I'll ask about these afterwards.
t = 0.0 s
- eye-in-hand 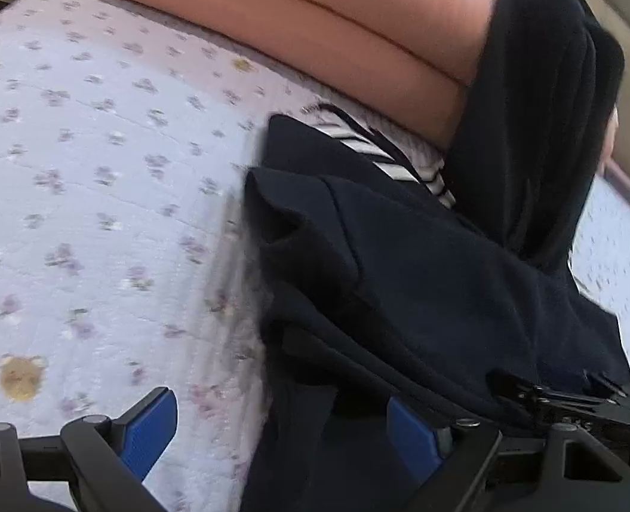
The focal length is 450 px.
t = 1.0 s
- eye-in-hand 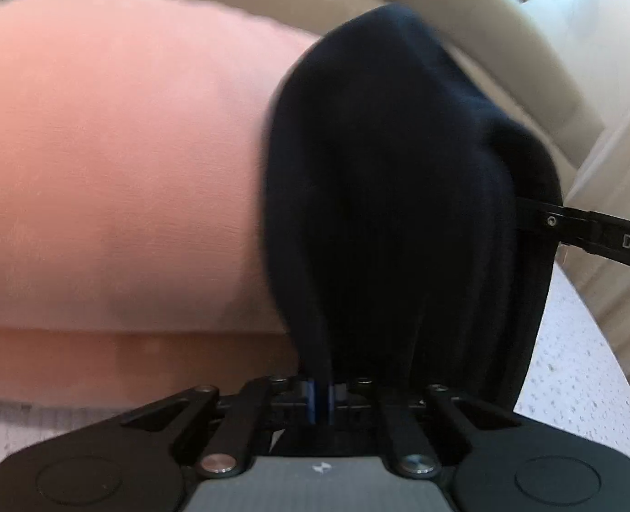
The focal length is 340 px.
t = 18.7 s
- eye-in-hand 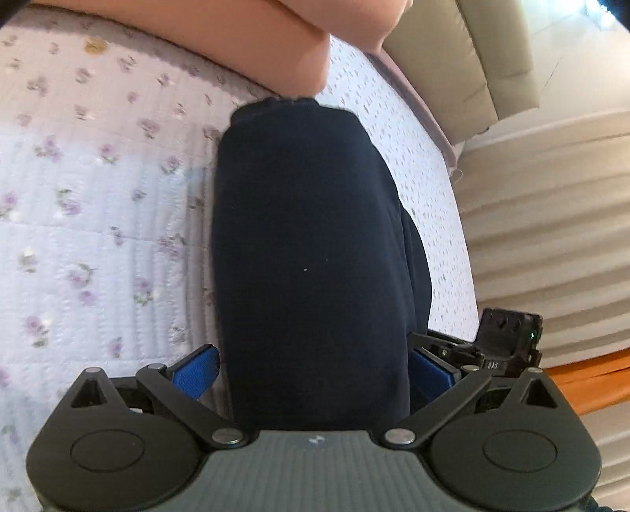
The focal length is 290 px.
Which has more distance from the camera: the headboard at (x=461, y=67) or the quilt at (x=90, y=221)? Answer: The headboard.
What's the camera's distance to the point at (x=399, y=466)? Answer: 5.0cm.
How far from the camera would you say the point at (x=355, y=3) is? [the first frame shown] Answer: 36.7cm.
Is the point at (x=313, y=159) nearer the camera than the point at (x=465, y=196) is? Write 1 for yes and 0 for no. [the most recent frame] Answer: 1
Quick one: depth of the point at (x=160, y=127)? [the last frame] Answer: 14.5cm.
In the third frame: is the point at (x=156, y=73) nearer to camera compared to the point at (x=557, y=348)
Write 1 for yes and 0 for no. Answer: 1
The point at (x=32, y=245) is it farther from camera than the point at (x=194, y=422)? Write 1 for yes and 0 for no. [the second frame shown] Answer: 1
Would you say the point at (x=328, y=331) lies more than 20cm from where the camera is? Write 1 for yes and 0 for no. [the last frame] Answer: 0
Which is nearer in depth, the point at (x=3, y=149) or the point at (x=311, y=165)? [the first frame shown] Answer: The point at (x=3, y=149).
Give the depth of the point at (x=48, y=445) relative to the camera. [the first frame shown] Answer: 7.7cm.
